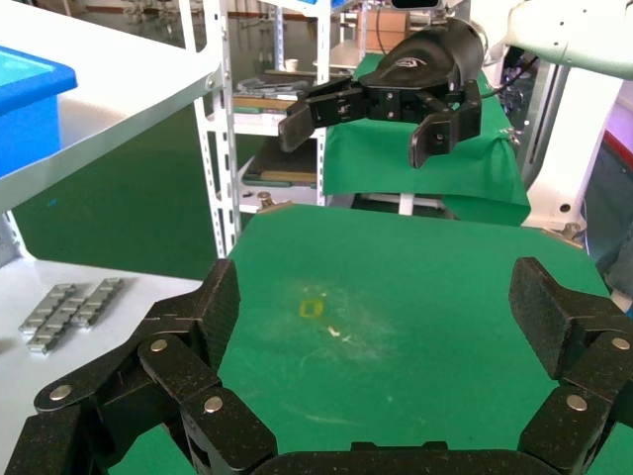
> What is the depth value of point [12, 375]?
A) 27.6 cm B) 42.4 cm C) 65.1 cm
C
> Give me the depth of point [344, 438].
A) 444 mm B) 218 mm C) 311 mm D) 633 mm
A
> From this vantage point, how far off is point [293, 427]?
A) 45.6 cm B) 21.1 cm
A
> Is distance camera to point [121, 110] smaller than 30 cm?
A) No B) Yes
A
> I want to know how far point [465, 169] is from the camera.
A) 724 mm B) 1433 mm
B
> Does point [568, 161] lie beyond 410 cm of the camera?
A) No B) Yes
A
